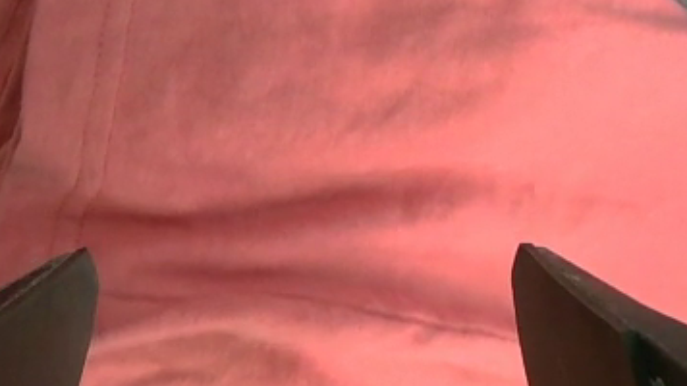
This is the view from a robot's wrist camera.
Find the left/right offset of the cloth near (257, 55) relative to the tips of the gripper. left 0.4 inches
how far ahead of the gripper tips is the cloth along its axis 2.5 inches
